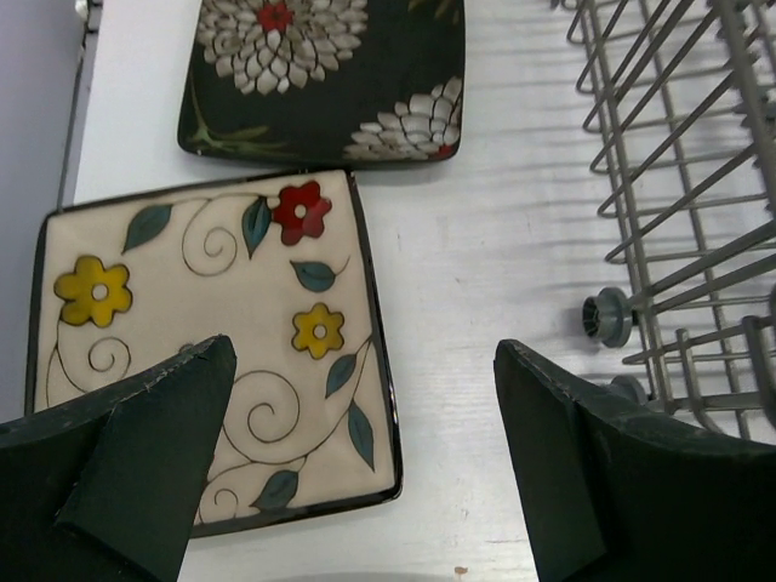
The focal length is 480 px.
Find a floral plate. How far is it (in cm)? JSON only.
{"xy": [311, 81], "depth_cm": 34.6}
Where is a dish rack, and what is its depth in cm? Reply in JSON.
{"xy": [709, 158], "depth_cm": 31.6}
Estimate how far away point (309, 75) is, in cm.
34.8
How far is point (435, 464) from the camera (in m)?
0.279
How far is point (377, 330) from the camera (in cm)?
28.5
